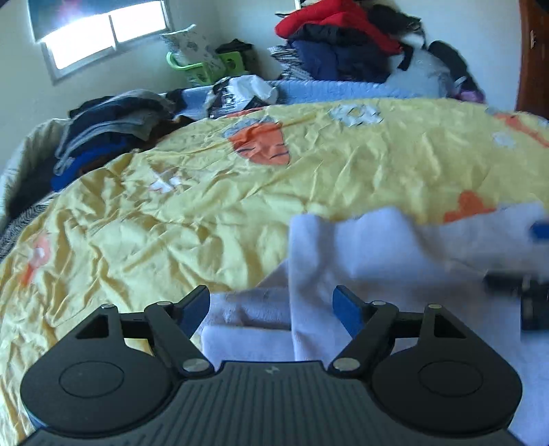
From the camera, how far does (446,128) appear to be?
0.34 m

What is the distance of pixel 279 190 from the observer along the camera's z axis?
271 millimetres

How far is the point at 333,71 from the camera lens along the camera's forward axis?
42.19 inches

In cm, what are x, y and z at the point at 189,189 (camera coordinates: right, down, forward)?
(-9.8, -4.6, 29.4)

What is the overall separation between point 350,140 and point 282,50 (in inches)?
47.02

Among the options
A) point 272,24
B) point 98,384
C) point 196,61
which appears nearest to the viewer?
point 98,384

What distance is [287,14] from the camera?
49.12 inches

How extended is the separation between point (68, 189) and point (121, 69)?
1.74 meters

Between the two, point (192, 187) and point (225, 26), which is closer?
point (192, 187)

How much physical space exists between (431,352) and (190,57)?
78.90 inches

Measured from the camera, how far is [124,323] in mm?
78

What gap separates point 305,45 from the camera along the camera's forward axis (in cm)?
108.1

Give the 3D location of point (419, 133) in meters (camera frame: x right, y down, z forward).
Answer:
(0.228, -0.144, 0.328)

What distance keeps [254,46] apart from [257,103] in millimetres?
1979

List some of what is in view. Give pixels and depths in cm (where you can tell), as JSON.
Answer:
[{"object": "window", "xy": [100, 31]}, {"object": "bed", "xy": [240, 191], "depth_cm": 27.7}, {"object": "green basket", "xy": [205, 69], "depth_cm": 149.8}]

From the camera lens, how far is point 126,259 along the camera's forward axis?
0.750ft

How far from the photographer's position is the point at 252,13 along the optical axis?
66.70 inches

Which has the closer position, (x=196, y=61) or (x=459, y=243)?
(x=459, y=243)
